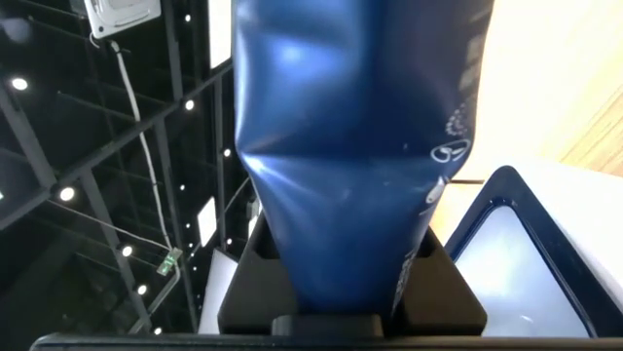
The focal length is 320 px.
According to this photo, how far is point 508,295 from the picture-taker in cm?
12.1

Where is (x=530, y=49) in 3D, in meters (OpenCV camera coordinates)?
(0.215, -0.124, 0.311)

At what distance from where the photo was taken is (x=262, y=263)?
0.08 meters

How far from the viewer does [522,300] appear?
112 millimetres

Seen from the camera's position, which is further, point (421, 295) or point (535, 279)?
point (535, 279)

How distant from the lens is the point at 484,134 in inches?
15.06

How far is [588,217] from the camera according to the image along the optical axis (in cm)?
9.3

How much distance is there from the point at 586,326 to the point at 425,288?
52 mm

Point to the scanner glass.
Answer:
[527,254]

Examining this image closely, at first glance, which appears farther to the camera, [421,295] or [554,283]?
[554,283]

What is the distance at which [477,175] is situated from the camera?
0.37 meters

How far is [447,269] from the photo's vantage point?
0.248ft

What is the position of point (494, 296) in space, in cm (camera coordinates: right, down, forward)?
(7.5, 5.0, 12.9)

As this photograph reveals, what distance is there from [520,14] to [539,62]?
54 mm

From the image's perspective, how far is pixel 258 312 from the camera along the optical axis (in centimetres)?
6.5
